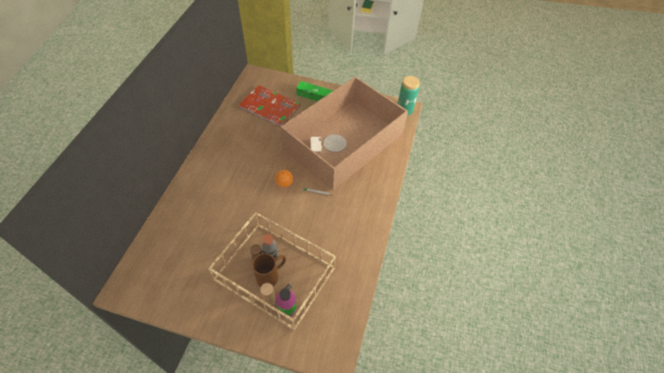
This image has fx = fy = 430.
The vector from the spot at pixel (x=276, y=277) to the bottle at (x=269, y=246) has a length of 0.09 m.
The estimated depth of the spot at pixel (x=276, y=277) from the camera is 1.26 m.
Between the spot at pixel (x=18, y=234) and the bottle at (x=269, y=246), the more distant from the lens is the bottle at (x=269, y=246).
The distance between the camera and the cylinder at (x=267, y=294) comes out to 1.18 m.
